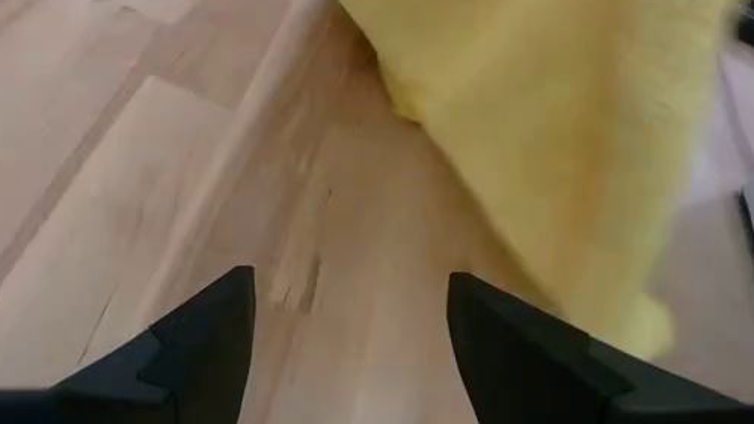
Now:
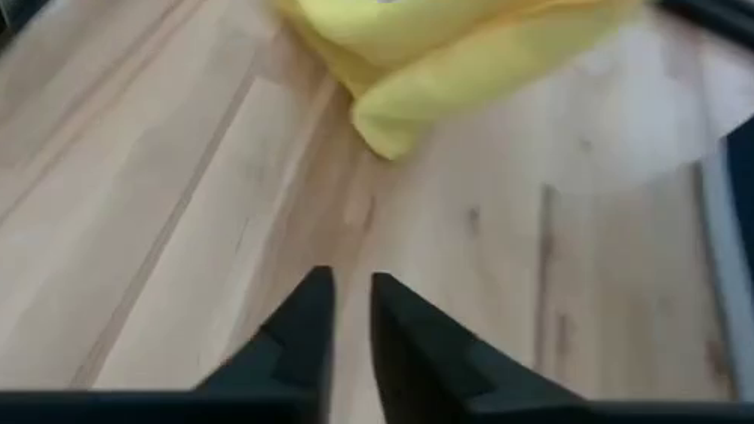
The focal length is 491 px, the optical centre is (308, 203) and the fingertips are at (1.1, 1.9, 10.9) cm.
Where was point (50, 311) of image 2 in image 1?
out of view
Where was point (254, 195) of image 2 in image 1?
[125, 256]
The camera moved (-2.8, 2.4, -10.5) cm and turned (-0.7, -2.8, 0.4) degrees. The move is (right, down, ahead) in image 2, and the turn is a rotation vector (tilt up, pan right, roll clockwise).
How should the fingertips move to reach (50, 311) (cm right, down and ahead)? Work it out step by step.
Match in image 1: out of view, so can't triangulate
Depth: about 23.1 cm
Right of the camera: about -12.3 cm
Down from the camera: about 5.1 cm
From the fingertips = (right, down, depth) - fingertips = (-12.3, 5.1, 23.1) - (1.1, 1.9, 10.9) = (-13.4, 3.2, 12.2) cm
Between the fingers? no
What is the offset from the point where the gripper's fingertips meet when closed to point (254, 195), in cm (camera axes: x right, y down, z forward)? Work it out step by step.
Match in image 1: (125, 256)
Lens distortion: small
Without the rotation = (125, 256) rotated by (0.7, 2.8, -0.4) degrees = (152, 250)
Shift in x = 152 - 254 = -102 px
Pixels from centre = 152 - 308 = -156 px
Depth = (focal length * move right - pixels from centre * move ahead) / shift = (491 * (-2.8) - (-156) * (-10.5)) / (-102) = (-1374.8 - 1638) / (-102) = -3012.8 / (-102) = 29.5 cm
Right of the camera = (x - centre x) * depth / focal length = (254 - 308) * 29.5 / 491 = -3.2 cm
Down from the camera = (y - centre y) * depth / focal length = (195 - 203) * 29.5 / 491 = -0.5 cm
From the fingertips = (right, down, depth) - fingertips = (-3.2, -0.5, 29.5) - (1.1, 1.9, 10.9) = (-4.3, -2.4, 18.6) cm
Between the fingers? no
